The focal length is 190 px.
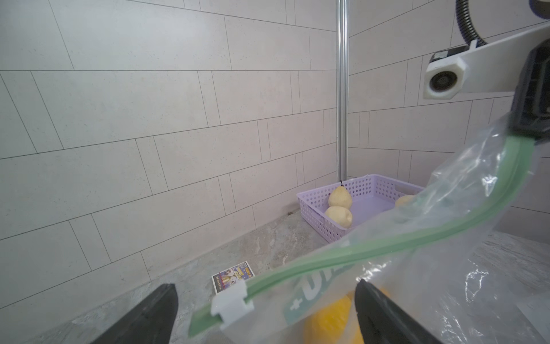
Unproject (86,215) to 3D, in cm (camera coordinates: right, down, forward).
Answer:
(-41.2, 7.6, 43.5)

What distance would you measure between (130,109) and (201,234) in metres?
0.355

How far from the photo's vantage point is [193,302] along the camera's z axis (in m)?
0.385

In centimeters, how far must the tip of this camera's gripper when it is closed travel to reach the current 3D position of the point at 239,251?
44.8

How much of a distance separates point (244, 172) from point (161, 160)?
0.234 metres

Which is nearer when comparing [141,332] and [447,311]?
[141,332]

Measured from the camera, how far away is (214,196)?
57.9 cm

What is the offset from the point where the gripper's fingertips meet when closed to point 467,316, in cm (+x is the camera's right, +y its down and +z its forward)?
(31.4, 15.0, 20.4)

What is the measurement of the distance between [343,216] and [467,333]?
0.278 m

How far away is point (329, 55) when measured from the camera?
2.359ft

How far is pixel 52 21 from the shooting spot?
0.365 meters

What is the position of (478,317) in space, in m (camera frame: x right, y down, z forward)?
(0.330, 0.200, 0.297)

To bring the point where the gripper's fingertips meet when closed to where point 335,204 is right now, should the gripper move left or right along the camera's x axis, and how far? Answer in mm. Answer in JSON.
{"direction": "right", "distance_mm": 218}

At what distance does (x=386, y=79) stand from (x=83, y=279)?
1.005 m

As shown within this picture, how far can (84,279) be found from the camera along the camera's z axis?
450 millimetres

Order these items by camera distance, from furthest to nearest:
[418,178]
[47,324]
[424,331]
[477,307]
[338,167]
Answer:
1. [338,167]
2. [418,178]
3. [47,324]
4. [477,307]
5. [424,331]

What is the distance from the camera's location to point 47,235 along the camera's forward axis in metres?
0.407

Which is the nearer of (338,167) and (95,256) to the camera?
(95,256)

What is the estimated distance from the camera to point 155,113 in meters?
0.470

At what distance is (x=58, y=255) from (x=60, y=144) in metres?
0.230

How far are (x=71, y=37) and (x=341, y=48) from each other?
2.548 ft

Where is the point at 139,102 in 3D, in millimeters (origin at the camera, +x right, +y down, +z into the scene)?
(-303, -170, 451)

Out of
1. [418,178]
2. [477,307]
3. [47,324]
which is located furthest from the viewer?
[418,178]

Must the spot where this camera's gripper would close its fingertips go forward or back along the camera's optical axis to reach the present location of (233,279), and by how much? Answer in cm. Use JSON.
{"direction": "forward", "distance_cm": 32.8}

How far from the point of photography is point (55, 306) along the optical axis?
42.6 centimetres

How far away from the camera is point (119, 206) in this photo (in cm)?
46.3

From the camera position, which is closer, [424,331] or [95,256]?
[424,331]
